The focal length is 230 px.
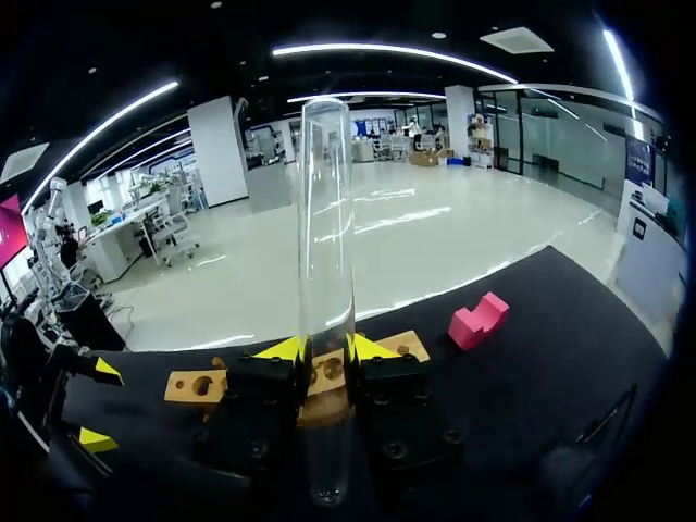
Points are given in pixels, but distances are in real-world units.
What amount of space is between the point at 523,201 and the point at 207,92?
6129 millimetres

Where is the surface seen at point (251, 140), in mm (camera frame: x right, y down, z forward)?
(-2105, -2877, 5088)

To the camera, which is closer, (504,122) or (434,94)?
(504,122)

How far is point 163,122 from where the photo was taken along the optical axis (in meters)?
3.588

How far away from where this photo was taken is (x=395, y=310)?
0.328m

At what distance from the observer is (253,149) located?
5.084 meters

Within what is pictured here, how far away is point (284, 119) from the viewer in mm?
5333

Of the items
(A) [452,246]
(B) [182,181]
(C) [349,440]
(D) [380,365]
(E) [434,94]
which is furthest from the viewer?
(E) [434,94]

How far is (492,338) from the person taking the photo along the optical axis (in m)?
0.243

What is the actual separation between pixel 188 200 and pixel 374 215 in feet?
13.768

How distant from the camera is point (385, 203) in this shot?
326.1 cm

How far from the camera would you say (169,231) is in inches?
93.36

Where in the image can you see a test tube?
(325,251)

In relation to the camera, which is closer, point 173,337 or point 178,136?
point 173,337

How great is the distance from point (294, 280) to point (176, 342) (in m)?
1.106

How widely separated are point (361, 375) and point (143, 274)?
3.443 m

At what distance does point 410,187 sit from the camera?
3.789 meters

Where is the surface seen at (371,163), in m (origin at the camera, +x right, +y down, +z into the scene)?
(1.028, -2.521, 6.042)
